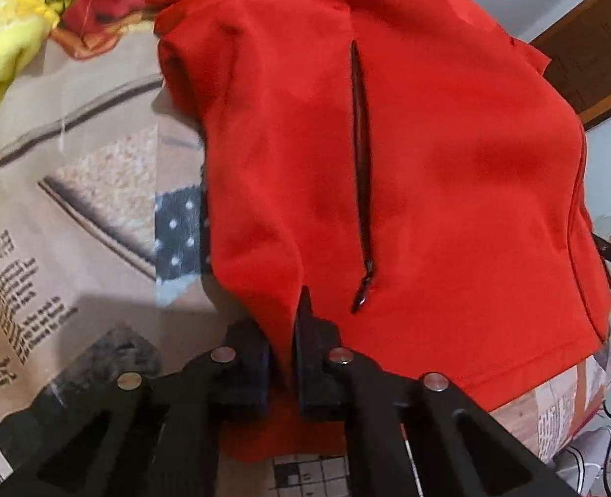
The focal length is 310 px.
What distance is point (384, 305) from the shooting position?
133mm

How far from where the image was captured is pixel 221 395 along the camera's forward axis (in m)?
0.07

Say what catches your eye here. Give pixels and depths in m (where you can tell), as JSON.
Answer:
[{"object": "large red jacket", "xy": [432, 148], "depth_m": 0.150}, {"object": "printed bedspread", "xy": [84, 208], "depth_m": 0.125}, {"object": "wooden door", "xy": [605, 39]}]

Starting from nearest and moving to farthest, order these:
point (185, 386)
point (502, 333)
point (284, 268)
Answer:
point (185, 386) → point (284, 268) → point (502, 333)

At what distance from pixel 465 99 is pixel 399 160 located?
81 millimetres

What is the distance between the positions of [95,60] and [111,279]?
0.550 feet

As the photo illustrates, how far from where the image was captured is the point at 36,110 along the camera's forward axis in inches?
4.67

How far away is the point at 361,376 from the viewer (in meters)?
0.07

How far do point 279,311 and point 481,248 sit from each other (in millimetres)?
121

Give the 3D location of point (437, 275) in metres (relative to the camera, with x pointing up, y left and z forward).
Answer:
(-0.014, -0.067, 0.142)

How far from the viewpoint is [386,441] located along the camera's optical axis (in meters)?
0.05

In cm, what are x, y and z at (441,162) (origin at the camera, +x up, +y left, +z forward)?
(4.5, -7.6, 15.1)

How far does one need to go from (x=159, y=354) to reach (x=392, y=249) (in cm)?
12.0

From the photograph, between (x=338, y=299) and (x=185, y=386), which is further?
(x=338, y=299)

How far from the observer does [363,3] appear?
0.567ft

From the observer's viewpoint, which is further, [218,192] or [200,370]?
[218,192]

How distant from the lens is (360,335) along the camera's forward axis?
0.13m

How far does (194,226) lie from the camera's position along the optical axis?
5.48 inches
